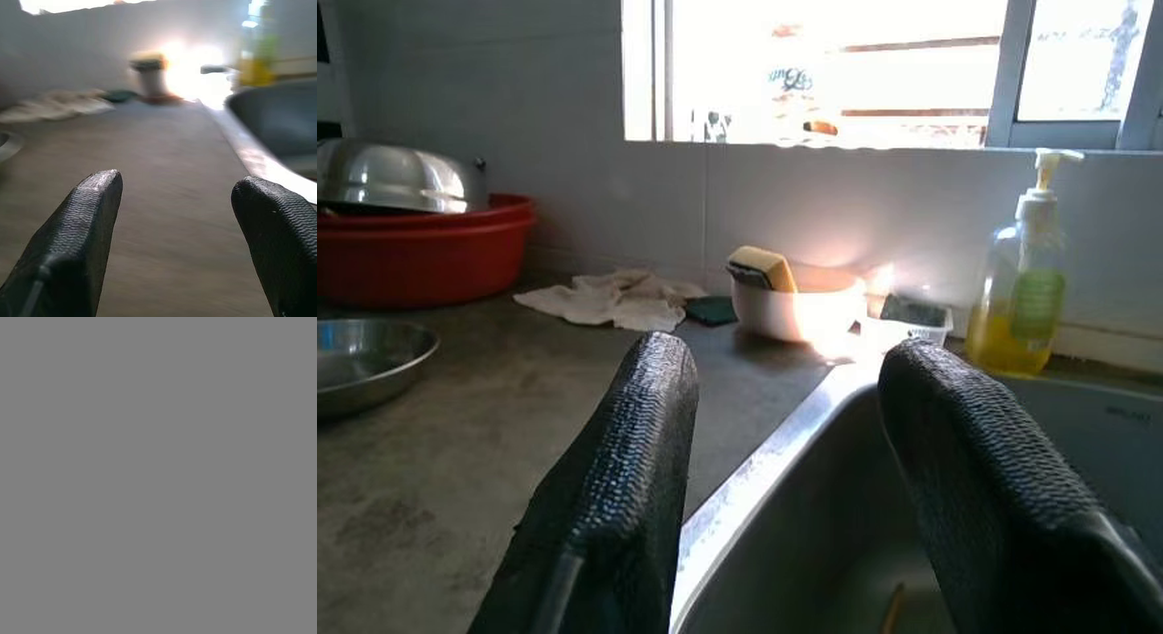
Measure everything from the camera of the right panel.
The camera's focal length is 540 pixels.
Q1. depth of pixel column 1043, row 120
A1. ~0.56 meters

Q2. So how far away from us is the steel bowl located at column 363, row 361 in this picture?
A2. ~0.44 meters

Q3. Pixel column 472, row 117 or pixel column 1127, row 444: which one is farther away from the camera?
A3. pixel column 472, row 117

